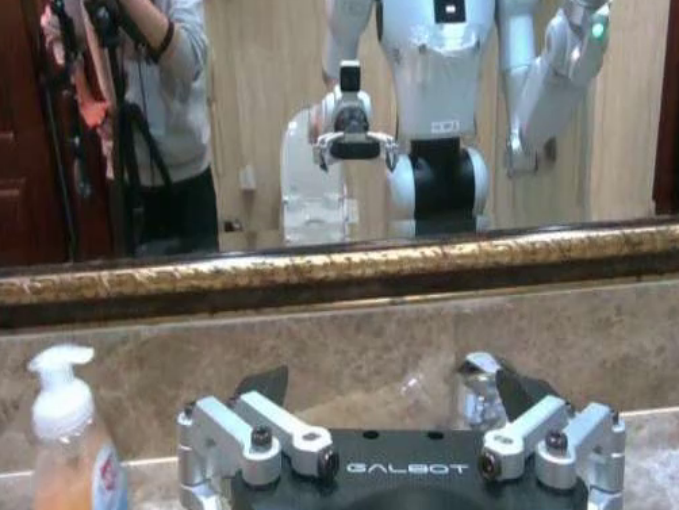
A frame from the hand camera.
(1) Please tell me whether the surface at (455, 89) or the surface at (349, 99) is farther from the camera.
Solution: The surface at (455, 89).
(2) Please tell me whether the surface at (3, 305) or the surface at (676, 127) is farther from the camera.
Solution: The surface at (676, 127).
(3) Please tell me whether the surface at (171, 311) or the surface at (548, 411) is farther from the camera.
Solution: The surface at (171, 311).
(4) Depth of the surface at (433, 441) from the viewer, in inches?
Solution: 4.9 inches.
